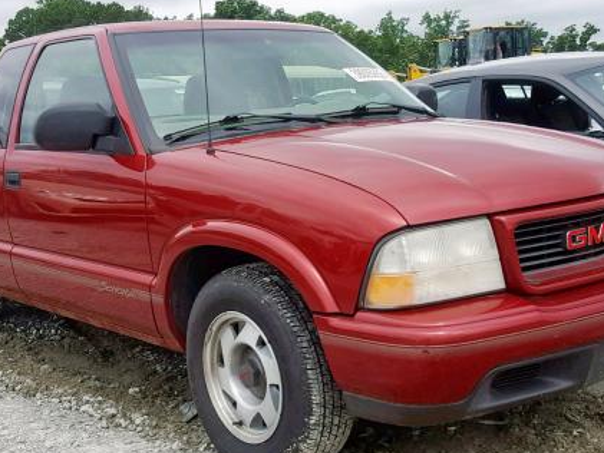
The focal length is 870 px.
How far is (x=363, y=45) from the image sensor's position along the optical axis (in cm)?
6053

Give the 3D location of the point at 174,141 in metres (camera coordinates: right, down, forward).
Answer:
(-0.52, -0.35, 3.54)

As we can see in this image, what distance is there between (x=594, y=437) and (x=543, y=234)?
103 cm

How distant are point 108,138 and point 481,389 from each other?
1.88m

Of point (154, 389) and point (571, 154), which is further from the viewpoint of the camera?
point (154, 389)

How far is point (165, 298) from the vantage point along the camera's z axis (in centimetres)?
345

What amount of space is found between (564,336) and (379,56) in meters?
57.2

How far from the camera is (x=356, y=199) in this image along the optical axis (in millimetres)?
2762

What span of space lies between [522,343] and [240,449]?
3.86 ft

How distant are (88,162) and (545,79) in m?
3.58

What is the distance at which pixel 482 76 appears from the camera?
650 cm

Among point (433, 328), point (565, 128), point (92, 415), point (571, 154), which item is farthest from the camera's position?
point (565, 128)

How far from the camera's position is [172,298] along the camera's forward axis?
11.4 feet

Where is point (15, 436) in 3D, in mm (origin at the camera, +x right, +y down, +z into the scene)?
(-1251, 916, 3780)

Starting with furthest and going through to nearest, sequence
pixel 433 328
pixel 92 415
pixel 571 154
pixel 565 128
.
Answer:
pixel 565 128, pixel 92 415, pixel 571 154, pixel 433 328

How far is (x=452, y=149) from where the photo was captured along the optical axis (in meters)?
3.18

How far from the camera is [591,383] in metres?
2.95

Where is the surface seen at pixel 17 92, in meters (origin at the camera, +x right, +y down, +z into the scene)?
(-1.48, -0.70, 4.51)

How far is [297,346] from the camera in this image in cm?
289

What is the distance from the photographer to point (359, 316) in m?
2.71

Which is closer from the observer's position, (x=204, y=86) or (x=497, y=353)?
(x=497, y=353)

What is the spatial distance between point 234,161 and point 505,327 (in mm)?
1183
